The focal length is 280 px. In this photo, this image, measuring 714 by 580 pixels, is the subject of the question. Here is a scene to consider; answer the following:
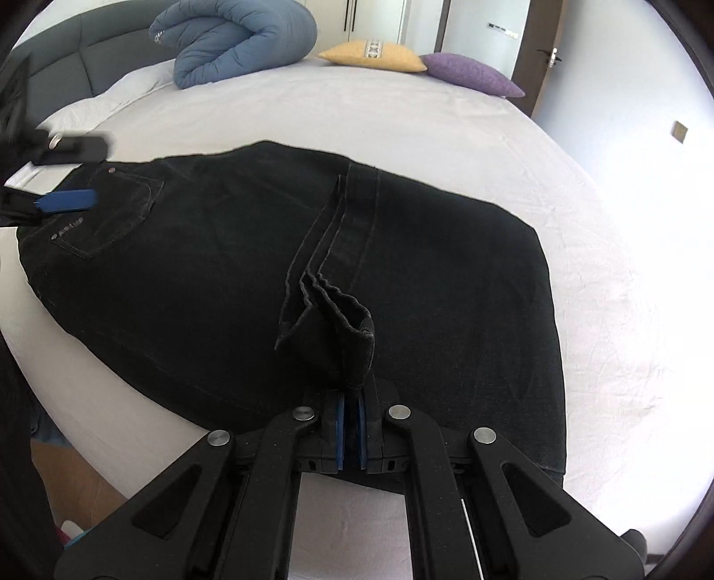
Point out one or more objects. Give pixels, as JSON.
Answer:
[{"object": "back pocket", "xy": [111, 214]}, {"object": "bed", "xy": [357, 116]}, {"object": "pants", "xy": [348, 330]}]

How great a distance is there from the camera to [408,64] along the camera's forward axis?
31.87 inches
